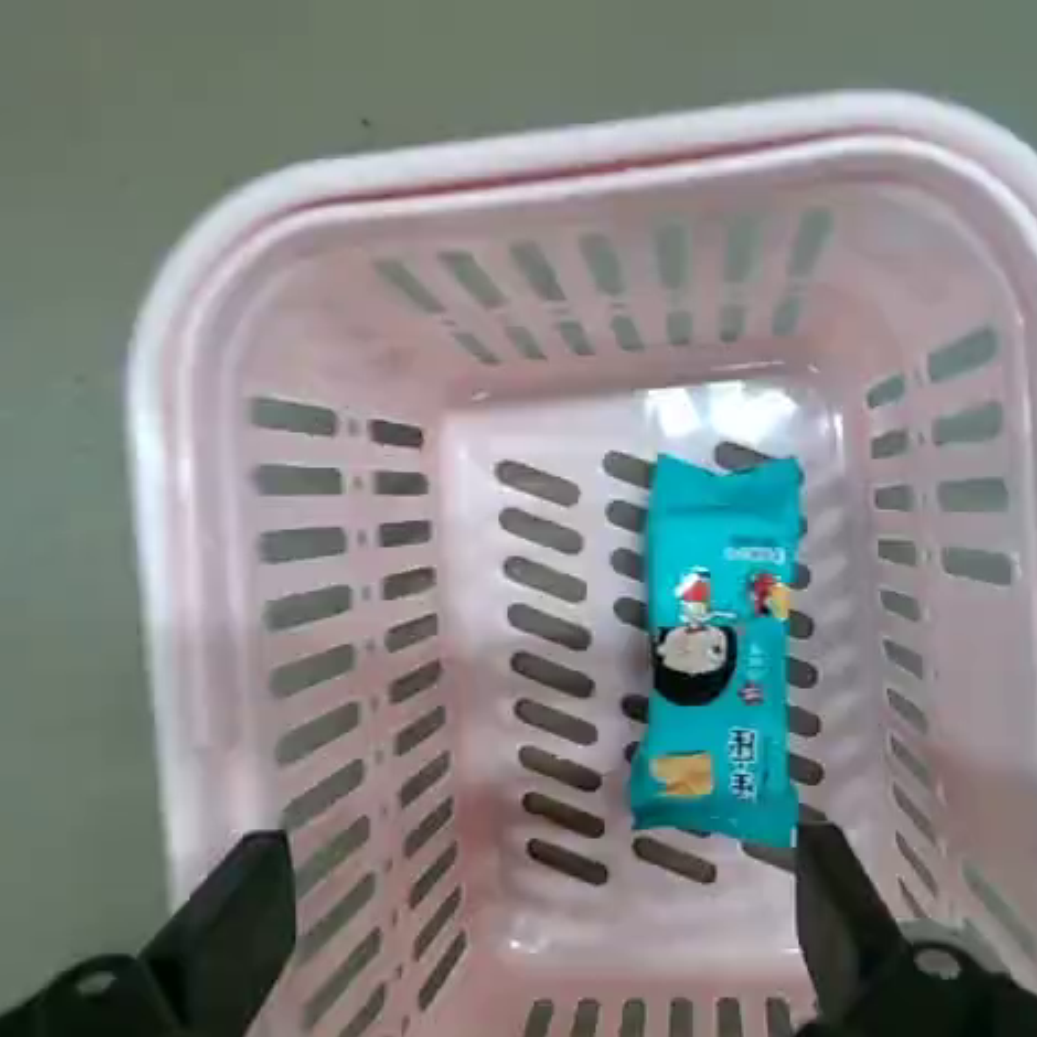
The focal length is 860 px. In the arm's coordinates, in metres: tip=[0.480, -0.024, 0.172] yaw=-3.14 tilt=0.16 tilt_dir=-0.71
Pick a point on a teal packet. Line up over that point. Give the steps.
Teal packet: at (720, 530)
Where the gripper would land: (630, 672)
Gap right in the image ≈ 0.033 m
Gap up in the image ≈ 0.054 m
Image right, in the arm's axes = (cos(yaw), sin(yaw)) = (cos(-3.14), sin(-3.14)) = (-1.000, -0.002)
Image up, in the arm's axes = (-sin(yaw), cos(yaw)) = (0.002, -1.000)
Move = gap right × image right + gap up × image up = 0.033 × (-1.000, -0.002) + 0.054 × (0.002, -1.000) = (-0.033, -0.054) m
New position = tip + move = (0.480, -0.024) + (-0.033, -0.054) = (0.447, -0.078) m
Distance to move = √((-0.033)² + (-0.054)²) = 0.063 m
Lined up before the move (within 0.02 m)? 0.063 ≥ 0.02, so no
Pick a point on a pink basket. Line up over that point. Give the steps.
Pink basket: at (415, 365)
Where the gripper would land: (630, 672)
Gap right in the image ≈ -0.065 m
Gap up in the image ≈ 0.108 m
Image right, in the arm's axes = (cos(yaw), sin(yaw)) = (cos(-3.14), sin(-3.14)) = (-1.000, -0.002)
Image up, in the arm's axes = (-sin(yaw), cos(yaw)) = (0.002, -1.000)
Move = gap right × image right + gap up × image up = -0.065 × (-1.000, -0.002) + 0.108 × (0.002, -1.000) = (0.065, -0.108) m
New position = tip + move = (0.480, -0.024) + (0.065, -0.108) = (0.545, -0.132) m
Distance to move = √(0.065² + (-0.108)²) = 0.126 m
Lined up before the move (within 0.02 m)? 0.126 ≥ 0.02, so no
